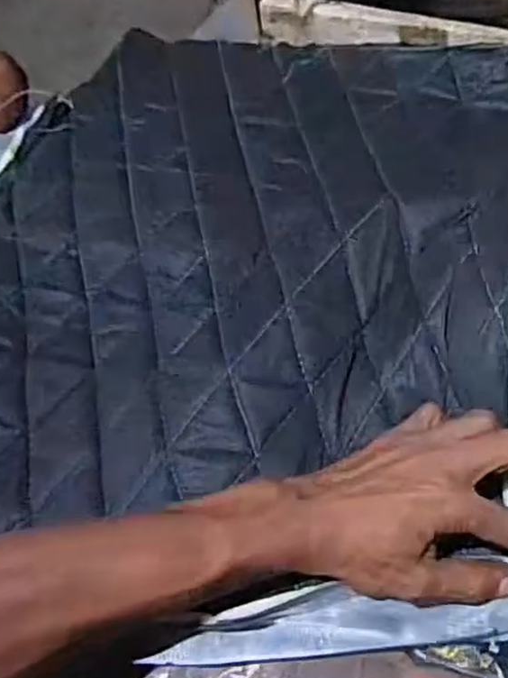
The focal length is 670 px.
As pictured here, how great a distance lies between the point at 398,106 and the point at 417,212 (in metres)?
0.152

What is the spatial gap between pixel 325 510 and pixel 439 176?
287mm

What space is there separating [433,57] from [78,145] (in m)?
0.318

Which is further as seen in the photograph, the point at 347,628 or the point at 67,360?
the point at 67,360

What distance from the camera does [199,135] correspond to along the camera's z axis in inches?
23.83

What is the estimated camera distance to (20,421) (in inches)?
18.96

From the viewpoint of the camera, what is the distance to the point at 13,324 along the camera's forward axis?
0.527 metres

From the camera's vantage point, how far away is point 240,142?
593 millimetres

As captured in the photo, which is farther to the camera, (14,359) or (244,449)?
(14,359)

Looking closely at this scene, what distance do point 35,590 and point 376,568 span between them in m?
0.161

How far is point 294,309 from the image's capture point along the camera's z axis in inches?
18.08

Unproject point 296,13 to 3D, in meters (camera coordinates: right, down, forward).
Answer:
(0.044, -0.293, 0.648)

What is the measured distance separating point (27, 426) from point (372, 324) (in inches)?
9.61

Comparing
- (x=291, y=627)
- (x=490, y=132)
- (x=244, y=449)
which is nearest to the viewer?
(x=291, y=627)

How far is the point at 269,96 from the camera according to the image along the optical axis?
62.3 centimetres

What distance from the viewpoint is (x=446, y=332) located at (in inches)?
16.84

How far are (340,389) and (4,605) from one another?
9.12 inches

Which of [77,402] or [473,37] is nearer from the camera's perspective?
[77,402]

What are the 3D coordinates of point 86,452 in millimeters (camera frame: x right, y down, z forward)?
(-106, 76, 454)

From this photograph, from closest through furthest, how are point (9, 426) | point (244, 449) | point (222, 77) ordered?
point (244, 449), point (9, 426), point (222, 77)

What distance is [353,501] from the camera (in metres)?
0.345

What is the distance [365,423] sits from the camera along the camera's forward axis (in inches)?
16.84

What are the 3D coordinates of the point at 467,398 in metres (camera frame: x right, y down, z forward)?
(0.135, 0.037, 0.406)
